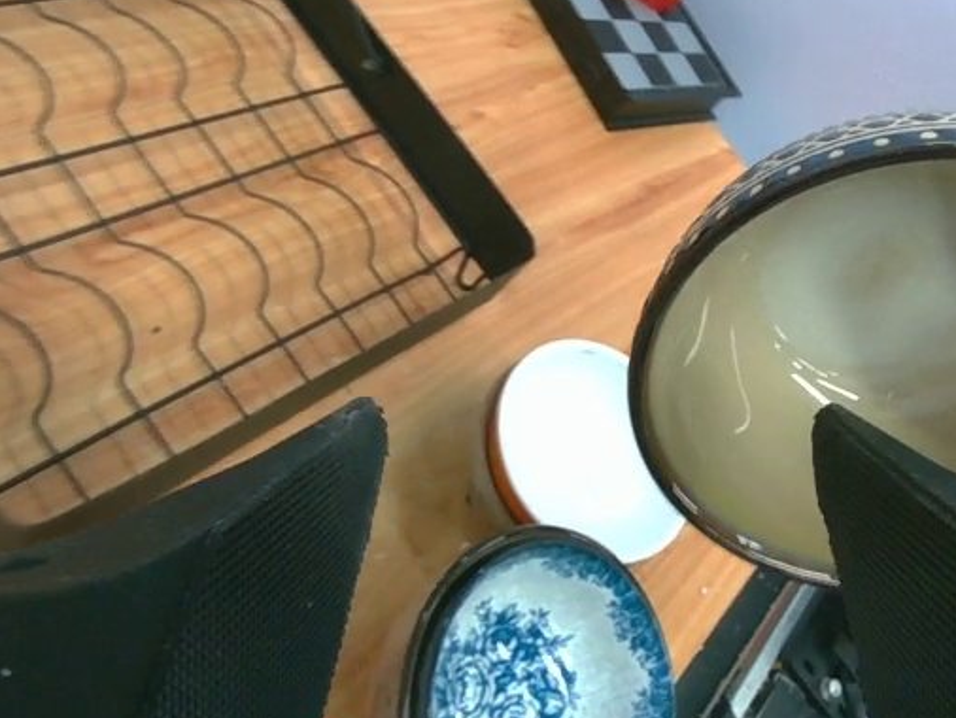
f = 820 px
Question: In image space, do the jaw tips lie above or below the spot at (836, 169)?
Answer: Below

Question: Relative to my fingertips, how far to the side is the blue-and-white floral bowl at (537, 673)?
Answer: Left by 0.027 m

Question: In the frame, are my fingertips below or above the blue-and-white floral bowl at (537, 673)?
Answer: Above

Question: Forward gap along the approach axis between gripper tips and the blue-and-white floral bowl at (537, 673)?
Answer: ~0.026 m

